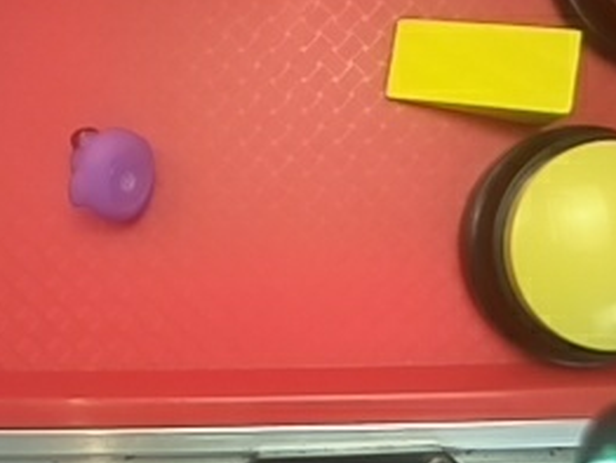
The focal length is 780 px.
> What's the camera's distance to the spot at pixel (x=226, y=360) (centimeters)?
28.4 centimeters
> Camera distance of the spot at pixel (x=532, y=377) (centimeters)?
28.2 centimeters
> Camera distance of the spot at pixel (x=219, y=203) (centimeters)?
28.7 centimeters
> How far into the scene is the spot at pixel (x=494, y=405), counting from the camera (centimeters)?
27.6 centimeters
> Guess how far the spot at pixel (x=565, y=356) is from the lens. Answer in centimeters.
28.0 centimeters
